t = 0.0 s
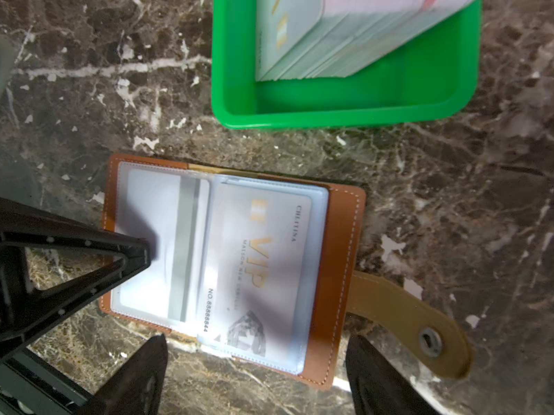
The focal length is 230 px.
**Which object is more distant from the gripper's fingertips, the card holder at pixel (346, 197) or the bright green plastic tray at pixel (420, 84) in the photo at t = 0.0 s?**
The bright green plastic tray.

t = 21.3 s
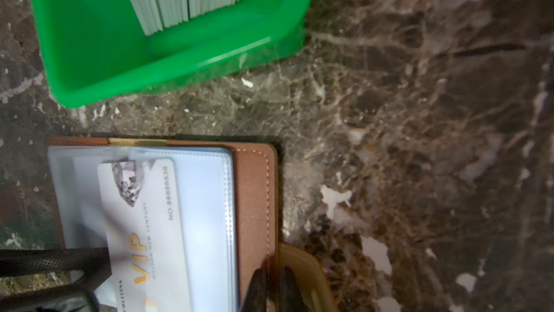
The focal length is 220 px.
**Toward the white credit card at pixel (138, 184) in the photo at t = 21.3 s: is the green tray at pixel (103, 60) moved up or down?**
Down.

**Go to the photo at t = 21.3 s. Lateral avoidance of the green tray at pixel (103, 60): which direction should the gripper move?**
Right.

